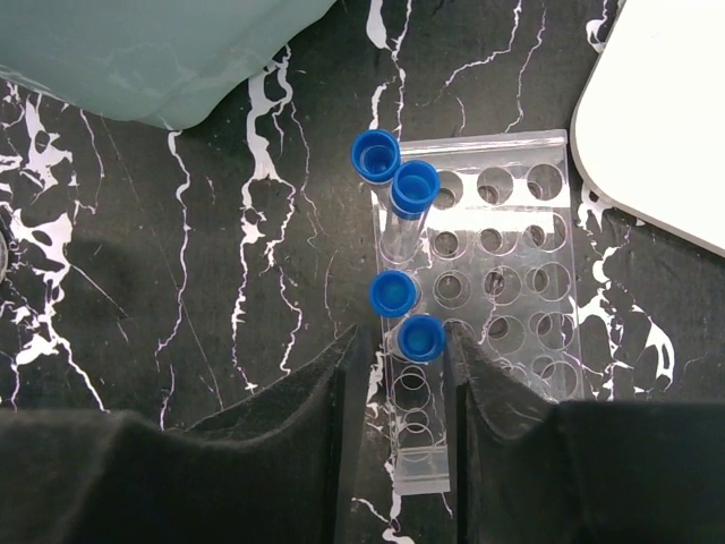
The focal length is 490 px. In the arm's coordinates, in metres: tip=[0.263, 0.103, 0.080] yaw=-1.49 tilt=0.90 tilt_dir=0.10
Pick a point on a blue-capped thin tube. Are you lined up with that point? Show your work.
Blue-capped thin tube: pixel (376, 153)
Where the gripper would land if lowered straight down: (403, 335)
Offset right in the image ≈ -0.006 m
Offset up in the image ≈ 0.051 m
Image right, in the arm's axes = (cos(yaw), sin(yaw)) = (cos(-1.49), sin(-1.49)) = (0.081, -0.997)
Image up, in the arm's axes = (-sin(yaw), cos(yaw)) = (0.997, 0.081)
Move = offset right × image right + offset up × image up = -0.006 × (0.081, -0.997) + 0.051 × (0.997, 0.081) = (0.050, 0.010) m
Target = tip + move = (0.263, 0.103) + (0.050, 0.010) = (0.313, 0.113) m
Length of the move = √(0.050² + 0.010²) = 0.051 m
Lined up (within 0.02 m)? 0.051 ≥ 0.02, so no
